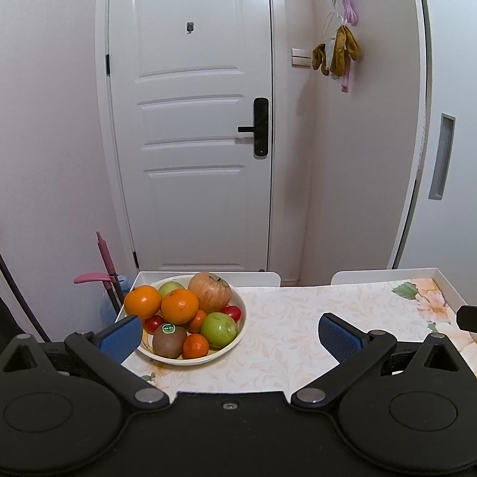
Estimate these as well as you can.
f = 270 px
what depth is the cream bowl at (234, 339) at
About 37.9 centimetres

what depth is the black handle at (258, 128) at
About 114.4 centimetres

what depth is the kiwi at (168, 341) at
About 36.6 centimetres

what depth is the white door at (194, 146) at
About 121.5 centimetres

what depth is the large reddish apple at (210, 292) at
About 42.2 centimetres

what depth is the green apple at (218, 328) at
About 37.6 centimetres

